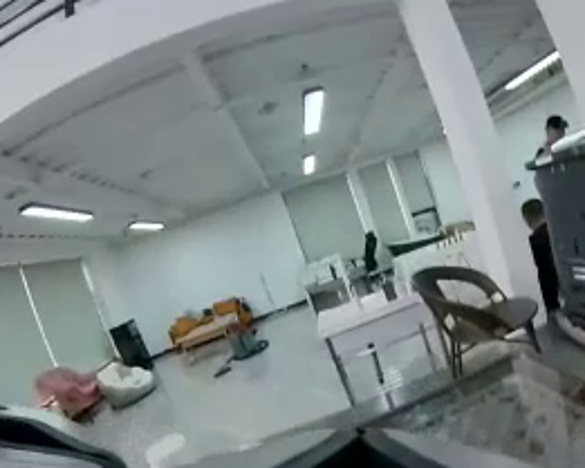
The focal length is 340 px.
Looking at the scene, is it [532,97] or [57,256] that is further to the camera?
[57,256]

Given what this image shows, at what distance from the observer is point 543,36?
2792 millimetres

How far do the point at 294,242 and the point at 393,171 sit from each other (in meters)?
2.009

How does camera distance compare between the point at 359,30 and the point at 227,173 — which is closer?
the point at 359,30

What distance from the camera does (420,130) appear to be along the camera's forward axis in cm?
499.8

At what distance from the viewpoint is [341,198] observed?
5593 mm

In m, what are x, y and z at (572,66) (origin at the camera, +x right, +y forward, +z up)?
(1.676, 1.557, 1.105)

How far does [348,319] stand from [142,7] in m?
2.078

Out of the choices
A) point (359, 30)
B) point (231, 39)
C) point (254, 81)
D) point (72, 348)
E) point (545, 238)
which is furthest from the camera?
point (72, 348)

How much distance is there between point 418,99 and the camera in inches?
164.63

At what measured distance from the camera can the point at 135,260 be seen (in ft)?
18.555

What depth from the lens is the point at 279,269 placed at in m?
5.671

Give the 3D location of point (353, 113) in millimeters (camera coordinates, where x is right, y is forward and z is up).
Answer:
(727, 4153, 1543)

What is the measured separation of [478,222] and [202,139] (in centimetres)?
282.5

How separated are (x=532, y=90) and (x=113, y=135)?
544.2 centimetres

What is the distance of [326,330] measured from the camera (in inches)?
72.31

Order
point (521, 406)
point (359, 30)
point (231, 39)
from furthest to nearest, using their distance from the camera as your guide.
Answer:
point (359, 30), point (231, 39), point (521, 406)

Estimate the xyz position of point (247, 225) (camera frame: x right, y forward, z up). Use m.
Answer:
(-0.739, 5.677, 0.148)

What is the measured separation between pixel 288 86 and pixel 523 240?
2.385 m

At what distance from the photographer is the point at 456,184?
17.321ft

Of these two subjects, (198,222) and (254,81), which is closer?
(254,81)

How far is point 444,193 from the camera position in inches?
208.13

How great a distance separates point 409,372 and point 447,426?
2.015 meters
